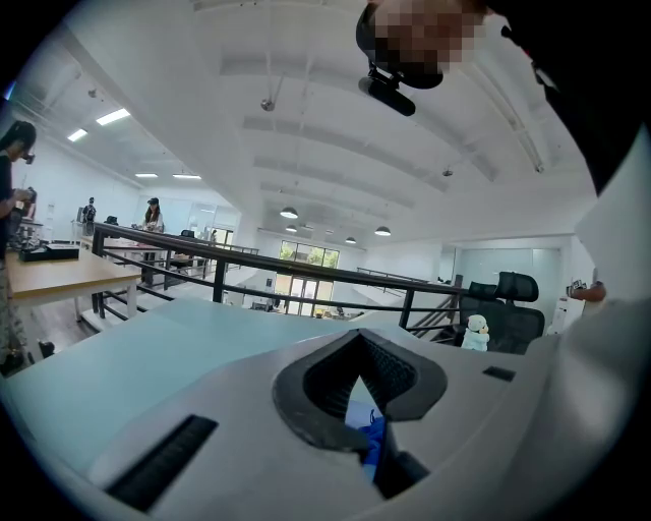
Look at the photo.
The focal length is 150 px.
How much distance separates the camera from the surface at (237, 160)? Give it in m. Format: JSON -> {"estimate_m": 3.4}
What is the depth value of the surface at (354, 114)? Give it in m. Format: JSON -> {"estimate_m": 2.2}
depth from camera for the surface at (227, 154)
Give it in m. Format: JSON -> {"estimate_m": 2.8}
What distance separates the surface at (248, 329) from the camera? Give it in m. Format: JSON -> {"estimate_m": 0.5}
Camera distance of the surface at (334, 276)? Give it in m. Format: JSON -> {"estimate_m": 1.0}
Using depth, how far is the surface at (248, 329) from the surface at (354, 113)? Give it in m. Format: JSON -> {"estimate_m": 3.4}
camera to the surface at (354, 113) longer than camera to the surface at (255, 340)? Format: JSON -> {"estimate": true}
